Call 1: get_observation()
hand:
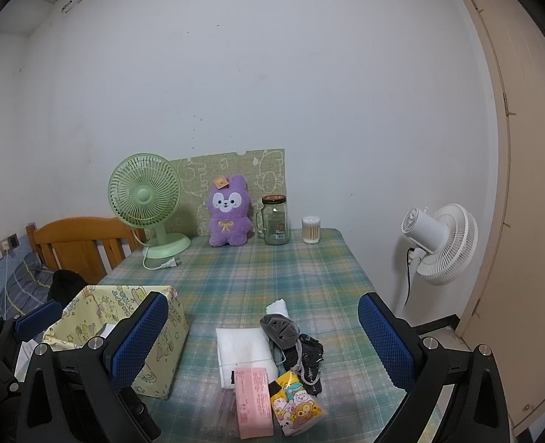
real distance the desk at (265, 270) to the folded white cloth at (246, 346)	290 mm
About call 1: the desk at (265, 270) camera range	551 mm
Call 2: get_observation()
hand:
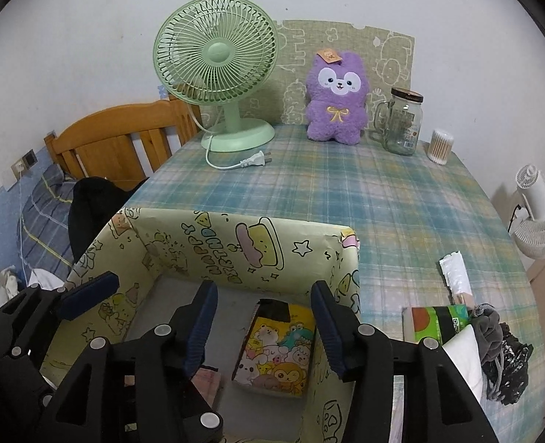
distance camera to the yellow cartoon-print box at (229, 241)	165 mm
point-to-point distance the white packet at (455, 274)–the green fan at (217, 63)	447 mm
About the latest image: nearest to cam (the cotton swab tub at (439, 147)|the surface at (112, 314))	The surface at (112, 314)
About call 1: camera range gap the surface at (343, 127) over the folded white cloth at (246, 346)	427 mm
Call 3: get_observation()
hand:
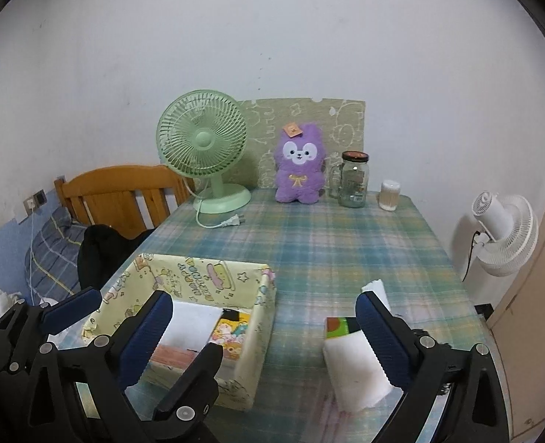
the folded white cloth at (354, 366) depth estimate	193 mm
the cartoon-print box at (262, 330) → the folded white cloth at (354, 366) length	109 mm
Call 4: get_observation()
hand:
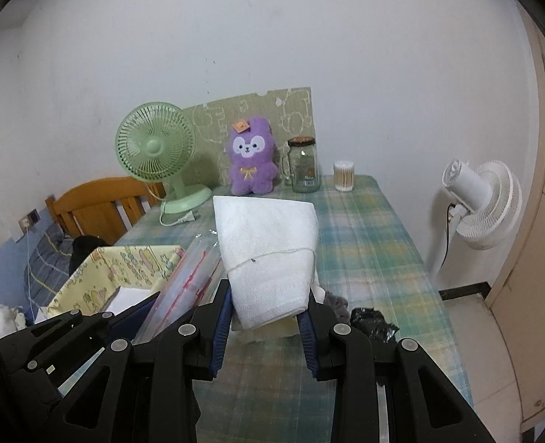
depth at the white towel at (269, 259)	107 mm
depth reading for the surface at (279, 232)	119 mm
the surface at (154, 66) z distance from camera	548 mm
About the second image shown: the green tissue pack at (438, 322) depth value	151 mm
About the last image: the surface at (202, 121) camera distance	649 mm
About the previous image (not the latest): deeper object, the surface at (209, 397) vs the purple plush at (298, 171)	The purple plush at (298, 171)
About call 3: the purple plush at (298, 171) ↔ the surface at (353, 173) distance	141 mm
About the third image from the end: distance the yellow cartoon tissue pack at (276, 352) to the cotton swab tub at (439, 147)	518 mm
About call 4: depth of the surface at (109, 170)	760 mm
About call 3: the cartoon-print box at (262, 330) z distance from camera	214 mm
